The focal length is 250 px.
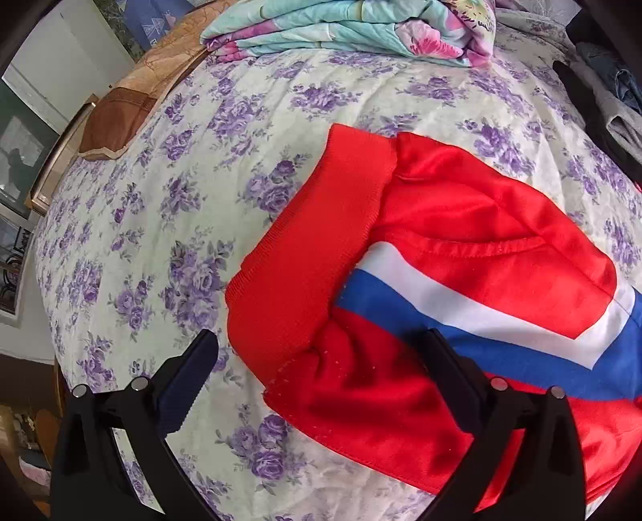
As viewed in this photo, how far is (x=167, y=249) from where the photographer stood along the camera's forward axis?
0.173 meters

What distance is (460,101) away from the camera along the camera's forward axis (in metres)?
0.142

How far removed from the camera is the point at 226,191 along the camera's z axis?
0.175 m

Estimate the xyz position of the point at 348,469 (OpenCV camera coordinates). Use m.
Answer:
(0.015, 0.102, 0.091)

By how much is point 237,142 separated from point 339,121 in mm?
89

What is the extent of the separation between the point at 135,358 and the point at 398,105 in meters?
0.291

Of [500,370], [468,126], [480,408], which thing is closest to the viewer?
[480,408]

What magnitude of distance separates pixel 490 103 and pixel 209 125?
26.8 cm

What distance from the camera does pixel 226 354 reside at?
0.441 feet

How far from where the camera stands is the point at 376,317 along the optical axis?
0.335ft

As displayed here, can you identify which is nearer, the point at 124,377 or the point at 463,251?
the point at 463,251

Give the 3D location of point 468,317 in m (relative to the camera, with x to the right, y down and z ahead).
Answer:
(0.069, 0.025, 0.095)

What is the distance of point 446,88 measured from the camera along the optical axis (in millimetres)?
150

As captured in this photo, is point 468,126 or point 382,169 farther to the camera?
point 468,126

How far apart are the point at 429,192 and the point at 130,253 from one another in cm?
24.0

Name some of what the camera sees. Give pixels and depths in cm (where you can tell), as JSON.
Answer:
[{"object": "flowered bed cover", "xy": [168, 224], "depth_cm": 18.1}, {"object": "folded floral quilt", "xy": [353, 28]}, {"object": "red pants", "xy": [461, 249], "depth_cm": 10.1}, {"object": "brown cushion", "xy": [116, 124]}]

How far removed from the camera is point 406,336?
0.100 metres

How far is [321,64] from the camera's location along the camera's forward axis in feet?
0.678
